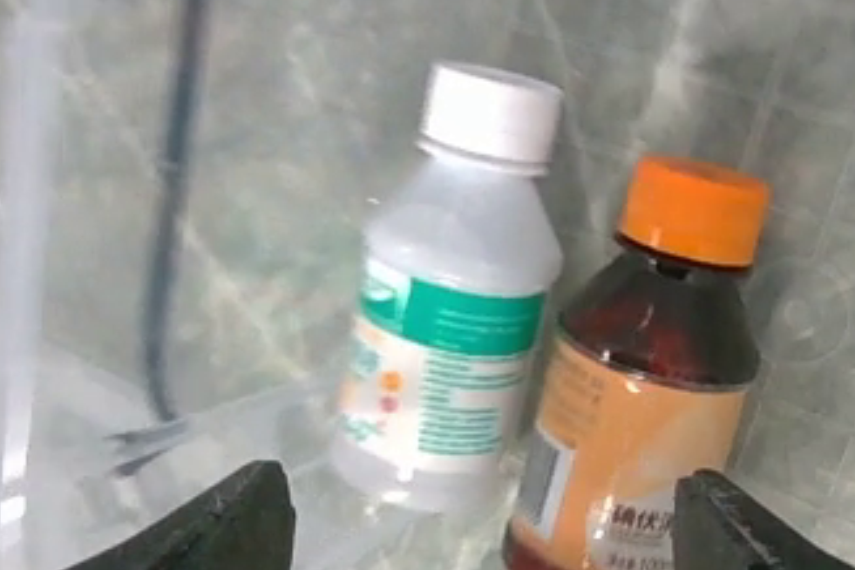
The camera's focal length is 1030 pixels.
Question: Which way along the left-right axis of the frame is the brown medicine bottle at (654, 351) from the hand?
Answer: right

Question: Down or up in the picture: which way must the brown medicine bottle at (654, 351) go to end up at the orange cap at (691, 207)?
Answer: up

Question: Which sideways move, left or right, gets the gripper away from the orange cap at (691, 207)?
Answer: left

